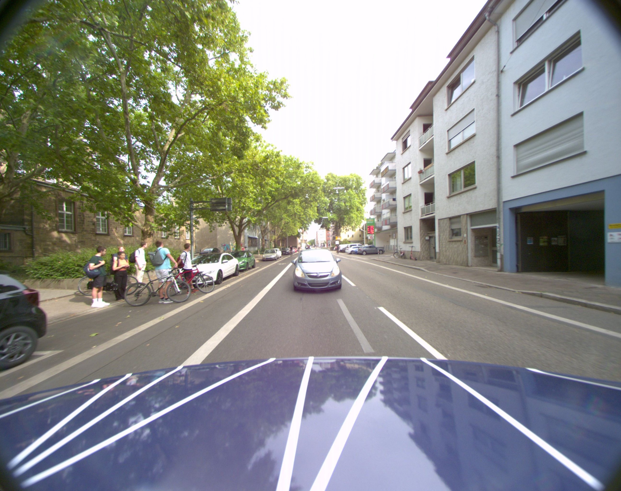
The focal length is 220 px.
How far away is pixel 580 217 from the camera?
10.3 m

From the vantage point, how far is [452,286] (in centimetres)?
899

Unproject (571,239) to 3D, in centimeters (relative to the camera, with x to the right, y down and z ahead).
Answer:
(1221, -41, 1026)

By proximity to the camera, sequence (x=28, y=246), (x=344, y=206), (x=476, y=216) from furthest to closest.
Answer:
1. (x=344, y=206)
2. (x=28, y=246)
3. (x=476, y=216)

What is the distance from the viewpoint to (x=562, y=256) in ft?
32.4

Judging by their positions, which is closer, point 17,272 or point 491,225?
point 491,225

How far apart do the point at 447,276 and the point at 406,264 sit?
5540mm

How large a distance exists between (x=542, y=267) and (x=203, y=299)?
14.6 metres

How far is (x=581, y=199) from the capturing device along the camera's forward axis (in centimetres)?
731

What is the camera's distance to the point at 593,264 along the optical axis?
10.3 m

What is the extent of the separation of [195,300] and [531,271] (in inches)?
566

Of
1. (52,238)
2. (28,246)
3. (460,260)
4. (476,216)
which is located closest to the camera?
(476,216)

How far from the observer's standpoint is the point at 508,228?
33.0 feet

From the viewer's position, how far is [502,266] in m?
10.4

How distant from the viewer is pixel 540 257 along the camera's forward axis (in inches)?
393

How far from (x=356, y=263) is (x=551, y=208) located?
1275cm

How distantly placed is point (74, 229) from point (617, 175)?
3673 cm

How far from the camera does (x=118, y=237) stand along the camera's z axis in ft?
88.7

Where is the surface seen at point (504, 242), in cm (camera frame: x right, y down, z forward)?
(908, -26, 1028)

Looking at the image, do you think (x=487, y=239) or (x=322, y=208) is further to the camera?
(x=322, y=208)

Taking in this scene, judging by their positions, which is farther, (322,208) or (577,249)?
(322,208)

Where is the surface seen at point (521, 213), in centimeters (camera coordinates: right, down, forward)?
(943, -157, 982)

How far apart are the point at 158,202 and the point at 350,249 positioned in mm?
31154
